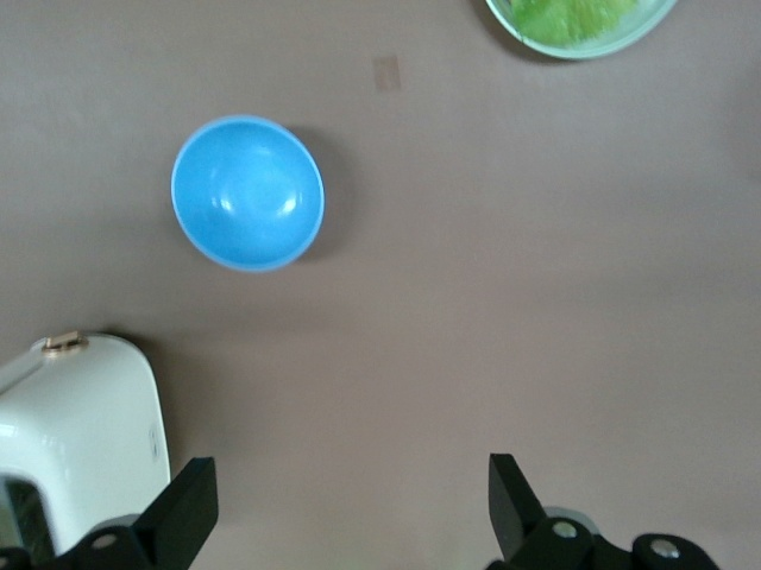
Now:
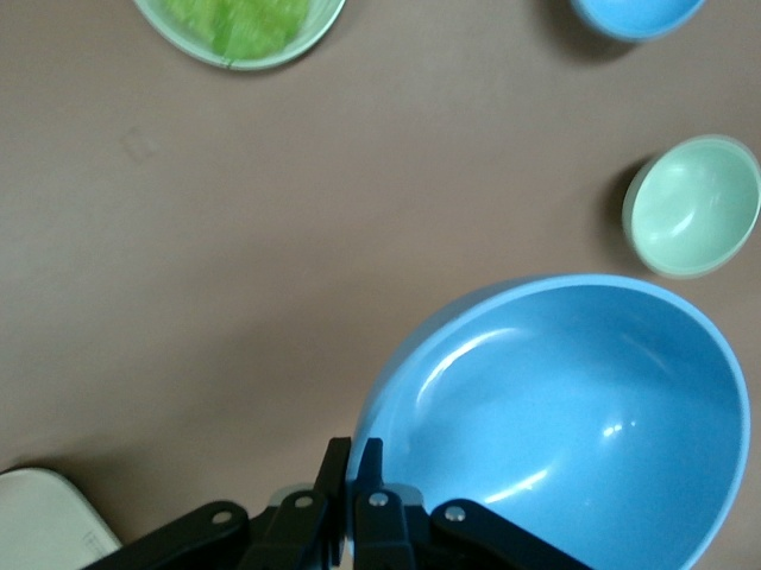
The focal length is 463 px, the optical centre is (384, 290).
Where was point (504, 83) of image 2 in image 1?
[733, 161]
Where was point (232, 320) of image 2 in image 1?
[386, 274]
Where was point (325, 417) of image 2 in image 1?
[421, 399]
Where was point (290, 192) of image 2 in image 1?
[501, 178]
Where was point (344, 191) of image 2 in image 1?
[548, 198]
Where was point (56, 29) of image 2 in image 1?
out of view
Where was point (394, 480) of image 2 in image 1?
out of view
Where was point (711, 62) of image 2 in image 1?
out of view
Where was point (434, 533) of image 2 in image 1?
on the gripper
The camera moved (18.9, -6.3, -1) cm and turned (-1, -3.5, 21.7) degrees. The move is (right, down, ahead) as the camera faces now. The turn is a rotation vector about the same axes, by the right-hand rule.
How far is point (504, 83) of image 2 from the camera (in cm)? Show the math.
In image 1: (733, 161)
Lens distortion: small
Corrected for the turn = (733, 161) rotated by (1, 3.5, -21.7) degrees = (702, 14)
Parallax in x = 702 - 504 = 198 px
Pixels from centre = 702 - 384 = 318 px
Depth = (focal length × move right - pixels from centre × move ahead) / parallax = (463 × 18.9 - 318 × (-1)) / 198 = (8750.7 - (-318)) / 198 = 9068.7 / 198 = 45.8 cm
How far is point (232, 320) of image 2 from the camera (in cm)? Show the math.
In image 1: (386, 274)
Lens distortion: small
Corrected for the turn = (386, 274) rotated by (1, 3.5, -21.7) degrees = (406, 261)
Parallax in x = 406 - 232 = 174 px
Pixels from centre = 406 - 384 = 22 px
Depth = (focal length × move right - pixels from centre × move ahead) / parallax = (463 × 18.9 - 22 × (-1)) / 174 = (8750.7 - (-22)) / 174 = 8772.7 / 174 = 50.4 cm
